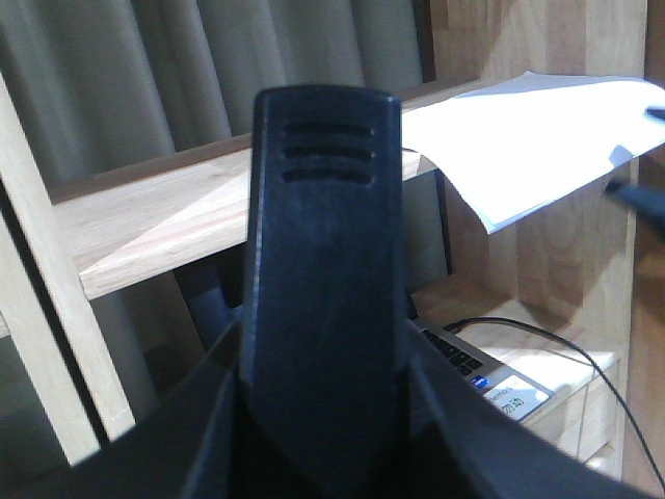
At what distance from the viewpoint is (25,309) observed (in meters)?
0.28

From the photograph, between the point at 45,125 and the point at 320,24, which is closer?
the point at 45,125

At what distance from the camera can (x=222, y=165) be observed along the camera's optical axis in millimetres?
498

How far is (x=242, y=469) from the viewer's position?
95 millimetres

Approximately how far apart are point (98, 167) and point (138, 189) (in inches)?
9.89

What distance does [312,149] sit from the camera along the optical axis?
0.321 ft

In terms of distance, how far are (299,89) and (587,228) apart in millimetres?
645

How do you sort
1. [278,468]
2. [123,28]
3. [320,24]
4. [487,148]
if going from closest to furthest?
[278,468], [487,148], [123,28], [320,24]

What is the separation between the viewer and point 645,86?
527 mm

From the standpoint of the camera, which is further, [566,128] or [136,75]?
[136,75]

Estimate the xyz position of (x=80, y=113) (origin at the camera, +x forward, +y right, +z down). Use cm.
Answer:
(65.9, -30.5, -14.3)

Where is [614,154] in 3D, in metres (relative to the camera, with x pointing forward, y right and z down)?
(0.447, 0.253, -0.062)

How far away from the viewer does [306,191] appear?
3.82 inches

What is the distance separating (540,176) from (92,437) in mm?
371

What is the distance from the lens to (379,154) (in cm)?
9.8

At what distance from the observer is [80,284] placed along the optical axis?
0.29 metres

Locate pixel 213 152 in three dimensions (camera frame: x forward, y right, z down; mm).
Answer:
(558, -116, -81)

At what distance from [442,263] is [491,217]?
54.4 centimetres

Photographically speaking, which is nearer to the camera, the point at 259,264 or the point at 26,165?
the point at 259,264

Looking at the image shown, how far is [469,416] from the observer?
0.267 feet

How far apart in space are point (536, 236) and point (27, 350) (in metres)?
0.64

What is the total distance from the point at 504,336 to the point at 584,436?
0.502 feet

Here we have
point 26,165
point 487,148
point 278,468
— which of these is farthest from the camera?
point 487,148
